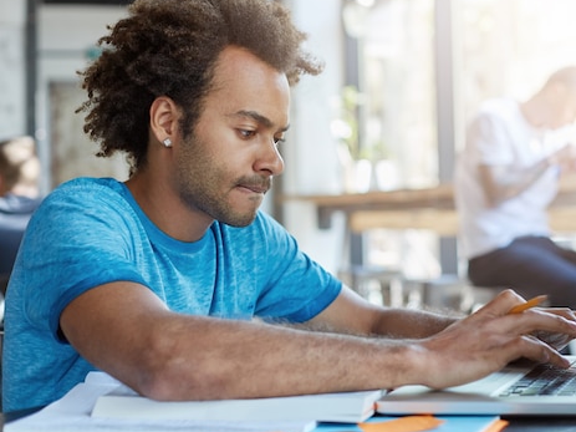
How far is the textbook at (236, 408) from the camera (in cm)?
97.3
